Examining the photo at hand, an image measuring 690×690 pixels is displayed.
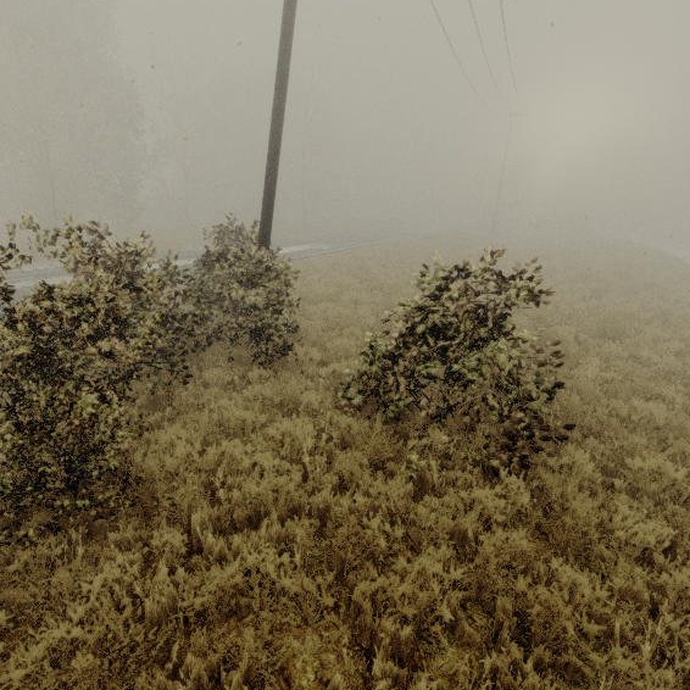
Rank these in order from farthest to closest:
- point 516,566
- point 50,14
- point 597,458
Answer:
point 50,14
point 597,458
point 516,566

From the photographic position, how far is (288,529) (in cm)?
421

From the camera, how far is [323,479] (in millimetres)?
5095

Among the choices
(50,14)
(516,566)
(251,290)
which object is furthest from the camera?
(50,14)

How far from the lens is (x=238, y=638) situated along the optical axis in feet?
10.5

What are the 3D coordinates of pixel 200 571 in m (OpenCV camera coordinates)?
(-1.32, 2.05, 3.56)

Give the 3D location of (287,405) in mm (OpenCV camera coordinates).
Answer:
(-1053, 1070, 7002)

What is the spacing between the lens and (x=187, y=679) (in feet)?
9.66

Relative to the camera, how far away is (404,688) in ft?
10.6

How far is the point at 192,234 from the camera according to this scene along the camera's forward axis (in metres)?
30.0

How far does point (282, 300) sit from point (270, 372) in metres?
1.51

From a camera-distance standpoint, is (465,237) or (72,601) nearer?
(72,601)

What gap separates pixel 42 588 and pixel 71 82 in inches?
1241

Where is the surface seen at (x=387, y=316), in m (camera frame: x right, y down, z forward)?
(1.24, -0.89, 11.76)

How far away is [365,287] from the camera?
1500 cm

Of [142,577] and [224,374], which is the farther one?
[224,374]

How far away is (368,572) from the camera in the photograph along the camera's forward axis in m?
3.91

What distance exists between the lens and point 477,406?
5.47 meters

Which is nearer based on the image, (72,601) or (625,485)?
(72,601)

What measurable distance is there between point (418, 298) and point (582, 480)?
3364 millimetres
